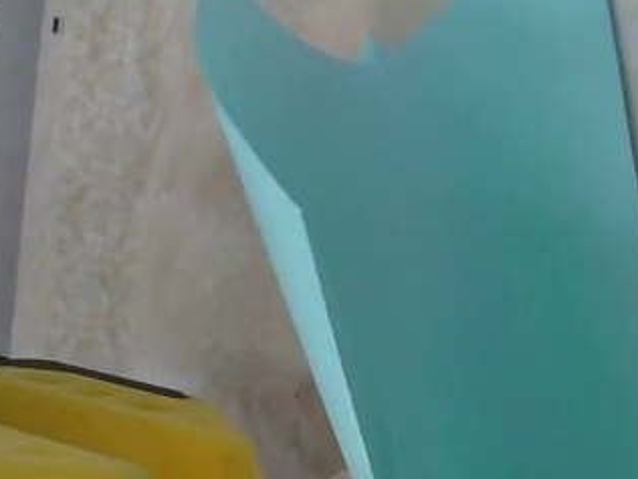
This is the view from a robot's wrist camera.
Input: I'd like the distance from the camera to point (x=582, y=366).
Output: Around 10.5 centimetres
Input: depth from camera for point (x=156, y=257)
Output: Around 29.3 centimetres
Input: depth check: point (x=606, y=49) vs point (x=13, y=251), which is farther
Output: Point (x=13, y=251)
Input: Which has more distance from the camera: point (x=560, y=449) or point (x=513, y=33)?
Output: Point (x=513, y=33)
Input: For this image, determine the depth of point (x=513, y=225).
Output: Around 12.1 centimetres
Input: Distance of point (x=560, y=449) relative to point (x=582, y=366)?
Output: Around 1.2 centimetres
